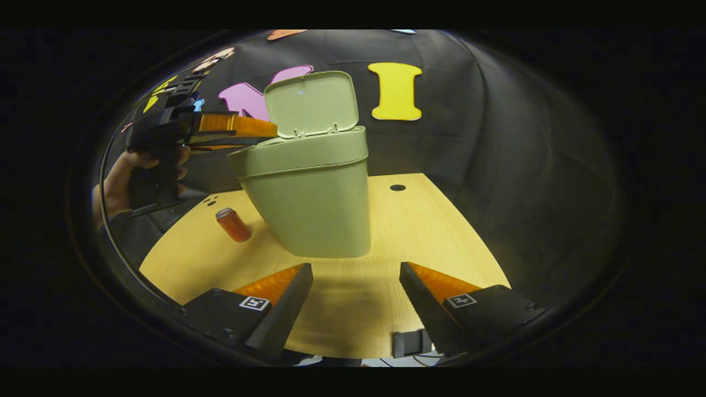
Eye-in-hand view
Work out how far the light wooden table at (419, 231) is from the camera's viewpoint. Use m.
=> 0.413
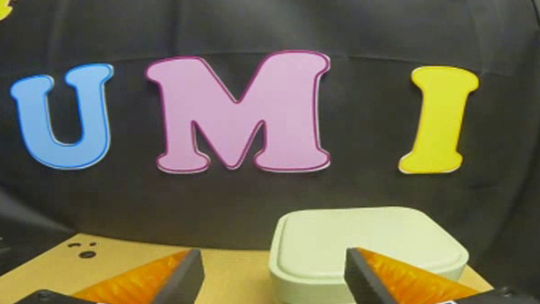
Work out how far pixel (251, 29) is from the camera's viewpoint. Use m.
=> 0.497
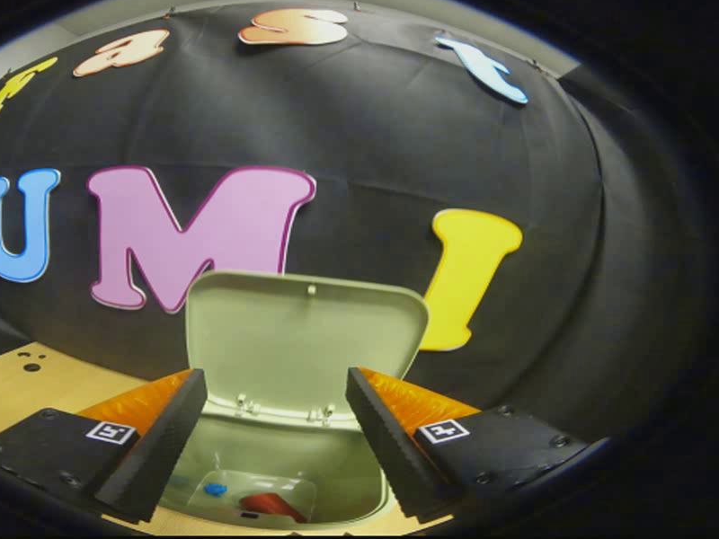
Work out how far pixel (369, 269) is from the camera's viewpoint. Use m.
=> 0.410
